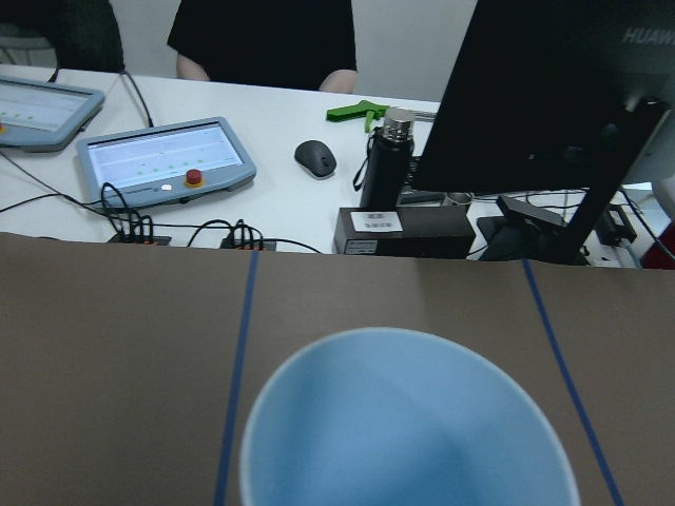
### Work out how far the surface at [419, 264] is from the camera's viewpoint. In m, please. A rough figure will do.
0.68

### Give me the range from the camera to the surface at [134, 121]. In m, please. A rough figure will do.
0.99

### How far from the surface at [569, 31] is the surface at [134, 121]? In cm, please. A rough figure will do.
80

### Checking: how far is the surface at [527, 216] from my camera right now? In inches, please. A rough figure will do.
33

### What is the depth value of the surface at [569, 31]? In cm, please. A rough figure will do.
59

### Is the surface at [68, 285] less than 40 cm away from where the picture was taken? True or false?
false

